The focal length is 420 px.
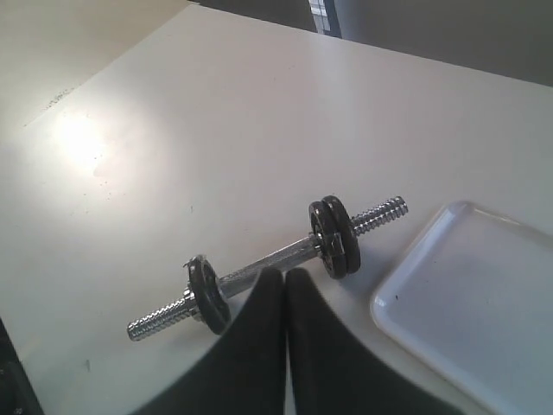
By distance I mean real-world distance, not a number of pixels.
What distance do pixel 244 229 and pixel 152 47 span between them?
2.177 feet

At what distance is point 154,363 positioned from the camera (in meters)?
0.524

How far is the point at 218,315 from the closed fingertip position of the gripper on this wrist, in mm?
383

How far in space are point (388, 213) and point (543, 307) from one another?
17.9 centimetres

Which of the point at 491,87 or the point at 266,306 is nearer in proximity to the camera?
the point at 266,306

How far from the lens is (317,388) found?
0.067m

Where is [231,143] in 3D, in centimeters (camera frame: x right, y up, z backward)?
(-7.8, 8.1, -74.8)

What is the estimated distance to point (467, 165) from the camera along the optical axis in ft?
1.895

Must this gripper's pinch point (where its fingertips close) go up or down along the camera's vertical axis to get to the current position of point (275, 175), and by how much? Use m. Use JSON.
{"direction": "up", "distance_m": 0.055}

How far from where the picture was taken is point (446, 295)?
47.1 centimetres

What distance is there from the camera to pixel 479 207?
0.528 m

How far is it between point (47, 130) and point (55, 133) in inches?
1.23

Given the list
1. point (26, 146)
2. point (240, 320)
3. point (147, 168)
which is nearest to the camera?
point (240, 320)

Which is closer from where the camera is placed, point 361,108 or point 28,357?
point 28,357

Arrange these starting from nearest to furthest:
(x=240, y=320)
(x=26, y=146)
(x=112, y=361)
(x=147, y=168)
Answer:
(x=240, y=320) < (x=112, y=361) < (x=147, y=168) < (x=26, y=146)

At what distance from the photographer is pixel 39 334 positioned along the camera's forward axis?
60.4cm

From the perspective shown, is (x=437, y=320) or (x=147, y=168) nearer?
(x=437, y=320)

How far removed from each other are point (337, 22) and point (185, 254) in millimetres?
719

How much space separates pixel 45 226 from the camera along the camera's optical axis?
74.5 cm

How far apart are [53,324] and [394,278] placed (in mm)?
473

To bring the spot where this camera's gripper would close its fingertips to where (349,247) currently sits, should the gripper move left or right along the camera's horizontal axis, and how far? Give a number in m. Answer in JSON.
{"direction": "right", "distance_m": 0.082}

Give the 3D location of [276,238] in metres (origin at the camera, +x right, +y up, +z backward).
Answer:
(0.001, -0.067, -0.590)

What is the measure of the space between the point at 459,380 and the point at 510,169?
284 millimetres

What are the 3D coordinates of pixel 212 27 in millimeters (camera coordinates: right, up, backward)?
(-153, 400, -1053)

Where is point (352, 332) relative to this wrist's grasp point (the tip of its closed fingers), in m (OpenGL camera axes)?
(0.087, -0.126, -0.355)

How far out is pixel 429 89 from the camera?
2.276 feet

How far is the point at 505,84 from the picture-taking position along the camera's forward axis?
657 mm
